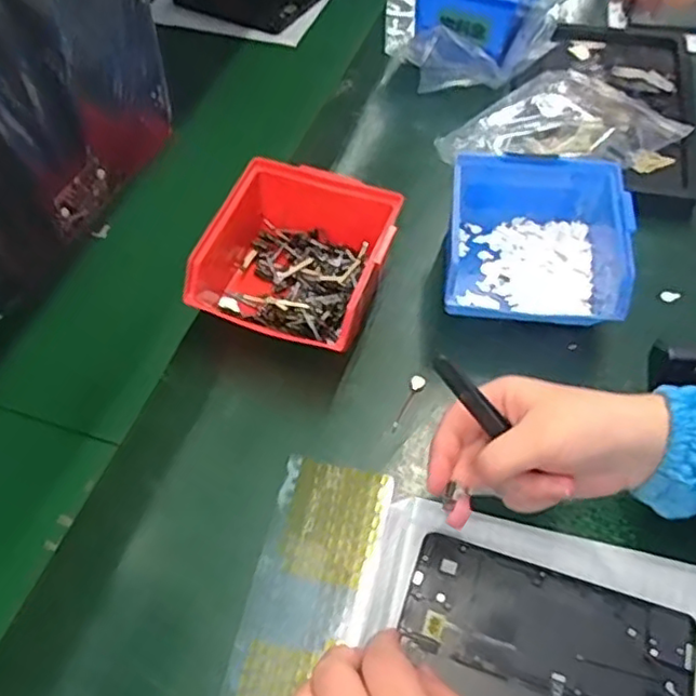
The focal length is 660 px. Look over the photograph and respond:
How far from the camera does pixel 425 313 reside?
0.523 m

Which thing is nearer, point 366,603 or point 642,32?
point 366,603

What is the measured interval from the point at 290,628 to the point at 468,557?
11.4 centimetres

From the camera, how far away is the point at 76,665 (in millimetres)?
345

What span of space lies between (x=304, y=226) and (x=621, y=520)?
12.37 inches

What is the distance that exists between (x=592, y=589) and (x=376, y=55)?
56.7 centimetres

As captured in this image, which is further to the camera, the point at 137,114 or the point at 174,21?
the point at 174,21

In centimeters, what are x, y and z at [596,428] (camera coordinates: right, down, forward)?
(12.8, 4.3, 35.4)

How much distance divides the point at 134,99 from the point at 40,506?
14.87 inches

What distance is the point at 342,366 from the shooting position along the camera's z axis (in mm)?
483

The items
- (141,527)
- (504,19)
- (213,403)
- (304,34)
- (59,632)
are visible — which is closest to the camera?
(59,632)

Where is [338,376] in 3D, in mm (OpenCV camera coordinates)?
(-8, 22, 480)

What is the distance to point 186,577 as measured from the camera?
1.242 feet

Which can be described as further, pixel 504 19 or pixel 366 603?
pixel 504 19

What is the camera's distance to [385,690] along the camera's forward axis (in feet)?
0.986

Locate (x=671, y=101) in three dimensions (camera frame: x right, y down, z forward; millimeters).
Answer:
(291, -220, 658)

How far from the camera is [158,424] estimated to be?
451 mm

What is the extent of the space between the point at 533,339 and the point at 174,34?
0.564 meters

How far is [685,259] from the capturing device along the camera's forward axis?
1.803ft

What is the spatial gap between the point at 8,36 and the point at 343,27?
21.32 inches

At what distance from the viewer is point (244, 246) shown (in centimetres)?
54.4

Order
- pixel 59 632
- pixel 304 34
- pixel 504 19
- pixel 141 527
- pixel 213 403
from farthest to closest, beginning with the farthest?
pixel 304 34, pixel 504 19, pixel 213 403, pixel 141 527, pixel 59 632

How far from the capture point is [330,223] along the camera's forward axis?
20.86 inches
